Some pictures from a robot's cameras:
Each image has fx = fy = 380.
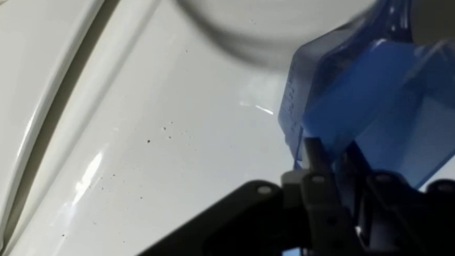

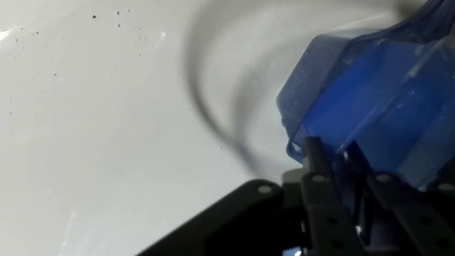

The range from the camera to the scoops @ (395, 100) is 15.3 cm.
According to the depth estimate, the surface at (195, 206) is 26.8 cm from the camera.
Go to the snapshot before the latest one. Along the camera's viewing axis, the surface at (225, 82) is 24.8 cm out.
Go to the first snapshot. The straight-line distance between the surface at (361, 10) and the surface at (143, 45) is 14.6 cm.
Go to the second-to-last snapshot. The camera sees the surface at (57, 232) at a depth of 25.9 cm.
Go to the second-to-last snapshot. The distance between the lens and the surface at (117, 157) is 25.0 cm.
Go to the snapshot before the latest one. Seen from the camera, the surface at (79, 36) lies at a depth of 24.2 cm.
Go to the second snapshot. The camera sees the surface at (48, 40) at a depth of 22.0 cm.
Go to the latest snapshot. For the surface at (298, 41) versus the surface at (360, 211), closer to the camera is the surface at (360, 211).
